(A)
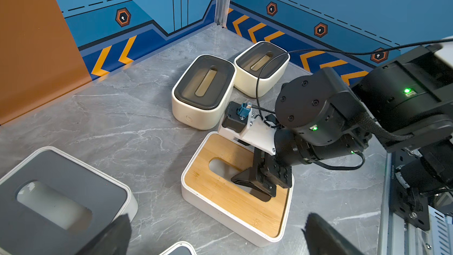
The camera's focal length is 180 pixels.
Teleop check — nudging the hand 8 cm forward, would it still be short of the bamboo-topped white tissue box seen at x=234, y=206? Yes
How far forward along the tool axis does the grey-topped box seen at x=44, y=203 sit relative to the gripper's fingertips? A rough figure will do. The approach-axis offset between the TCP and the grey-topped box seen at x=44, y=203 is 12 cm.
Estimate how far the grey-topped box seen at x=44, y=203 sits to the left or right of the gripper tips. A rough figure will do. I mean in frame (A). The side-to-side move that centers the gripper on the grey-topped box seen at x=44, y=203 is 25 cm left.
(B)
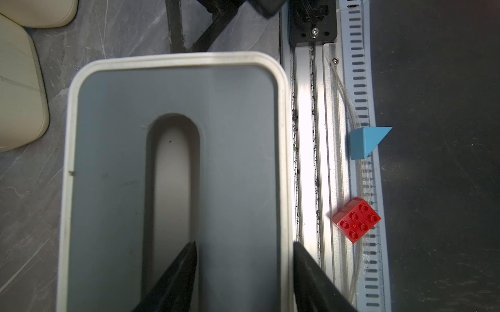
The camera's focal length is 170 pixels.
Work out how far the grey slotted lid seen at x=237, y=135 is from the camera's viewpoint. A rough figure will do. The distance between the lens and the grey slotted lid seen at x=237, y=135 is 9 cm.
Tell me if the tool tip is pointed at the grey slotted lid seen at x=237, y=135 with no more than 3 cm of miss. No
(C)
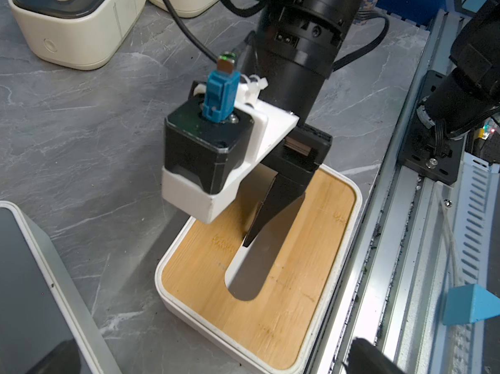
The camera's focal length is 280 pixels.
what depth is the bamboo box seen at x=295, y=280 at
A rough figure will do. From where the picture was taken, the bamboo box seen at x=295, y=280 is about 22 cm away.
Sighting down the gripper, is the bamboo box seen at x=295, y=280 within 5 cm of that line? No
